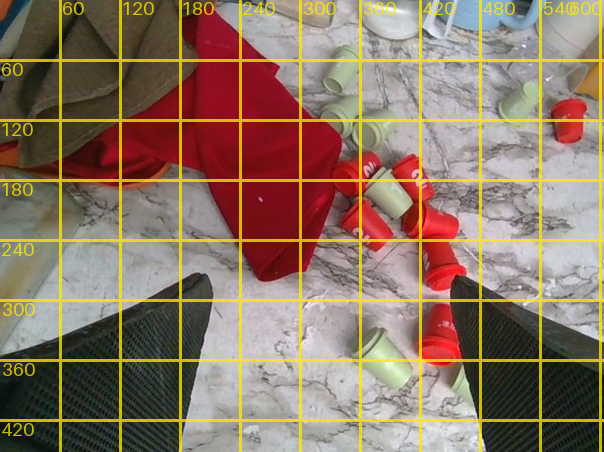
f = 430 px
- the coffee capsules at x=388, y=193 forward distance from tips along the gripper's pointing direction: 18.9cm.
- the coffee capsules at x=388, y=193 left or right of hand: Right.
